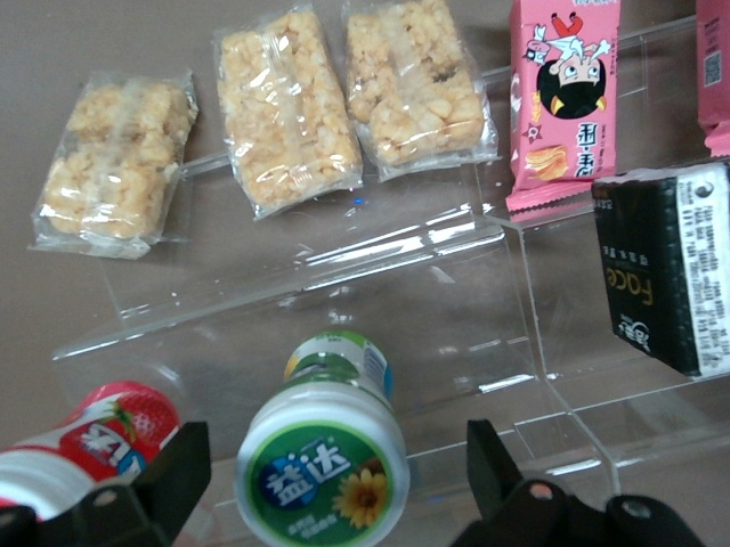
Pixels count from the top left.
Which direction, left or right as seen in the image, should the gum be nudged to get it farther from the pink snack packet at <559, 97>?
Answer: Left.
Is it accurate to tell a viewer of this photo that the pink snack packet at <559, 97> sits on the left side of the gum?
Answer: No.
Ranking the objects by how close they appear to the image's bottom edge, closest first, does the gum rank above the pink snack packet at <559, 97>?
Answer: Yes.
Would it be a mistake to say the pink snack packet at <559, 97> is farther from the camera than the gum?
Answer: No.
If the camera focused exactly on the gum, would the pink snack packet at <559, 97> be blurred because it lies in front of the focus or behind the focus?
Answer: Behind the focus.
